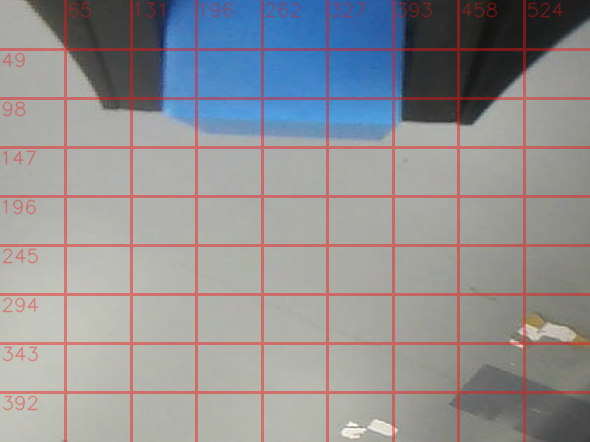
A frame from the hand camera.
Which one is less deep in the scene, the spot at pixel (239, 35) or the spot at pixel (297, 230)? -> spot at pixel (239, 35)
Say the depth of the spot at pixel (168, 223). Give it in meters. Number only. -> 1.36
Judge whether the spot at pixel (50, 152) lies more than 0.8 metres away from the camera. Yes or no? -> Yes.
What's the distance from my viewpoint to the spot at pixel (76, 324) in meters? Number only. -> 1.62
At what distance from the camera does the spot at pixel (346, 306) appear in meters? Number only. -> 1.42
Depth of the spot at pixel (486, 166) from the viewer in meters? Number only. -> 1.15
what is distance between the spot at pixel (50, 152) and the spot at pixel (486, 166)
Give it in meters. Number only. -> 0.80
